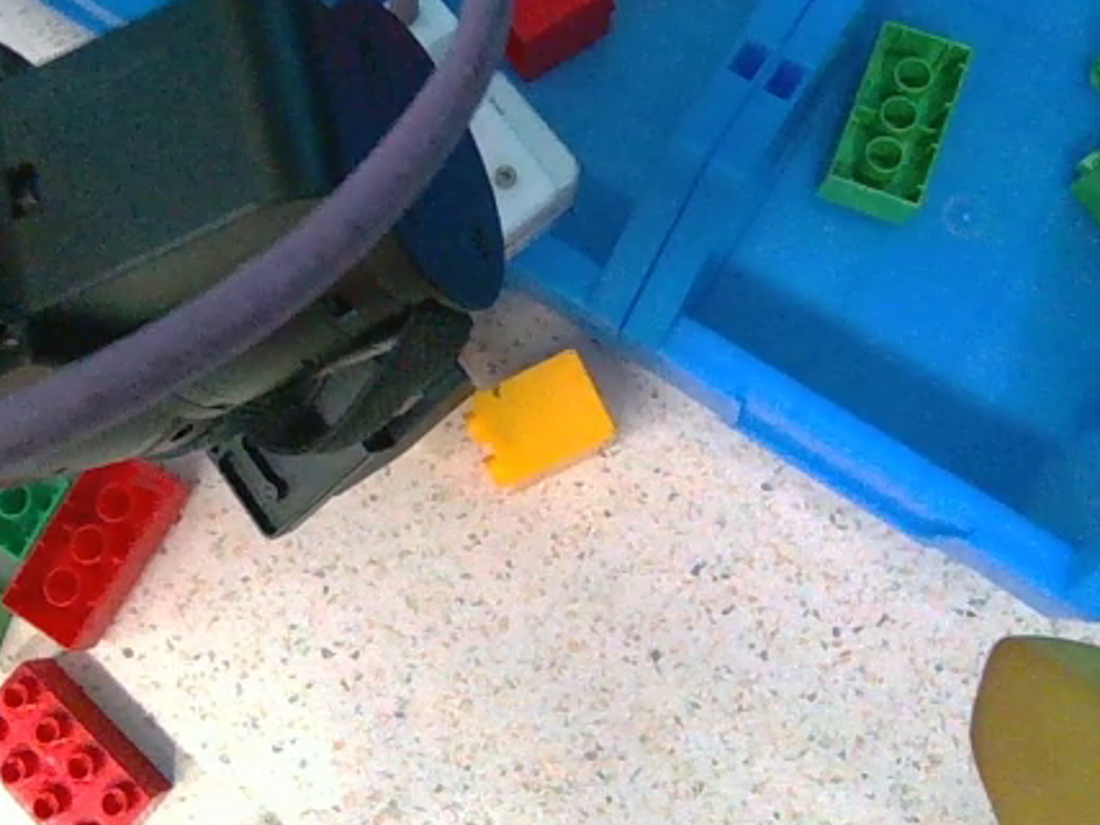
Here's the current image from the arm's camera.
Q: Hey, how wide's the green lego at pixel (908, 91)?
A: Around 31 mm.
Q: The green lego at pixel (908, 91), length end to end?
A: Around 68 mm.
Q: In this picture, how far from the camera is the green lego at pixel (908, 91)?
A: Around 344 mm.
